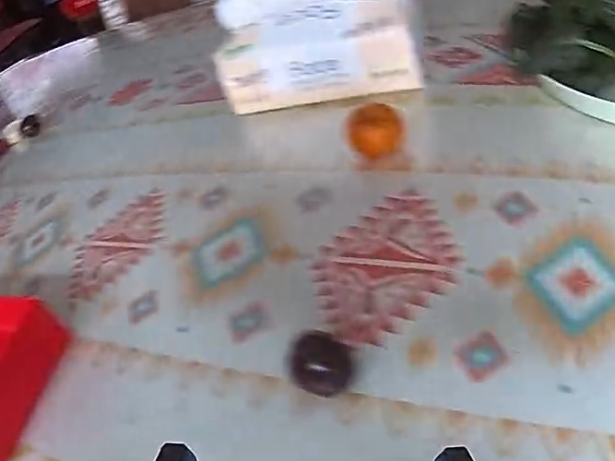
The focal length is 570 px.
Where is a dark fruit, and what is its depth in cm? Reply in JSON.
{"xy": [322, 367], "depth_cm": 21.9}
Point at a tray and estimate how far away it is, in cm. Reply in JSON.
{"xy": [20, 346], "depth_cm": 27.4}
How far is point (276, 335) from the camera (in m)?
0.264
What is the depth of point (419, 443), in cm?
20.8
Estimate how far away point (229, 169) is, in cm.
36.7
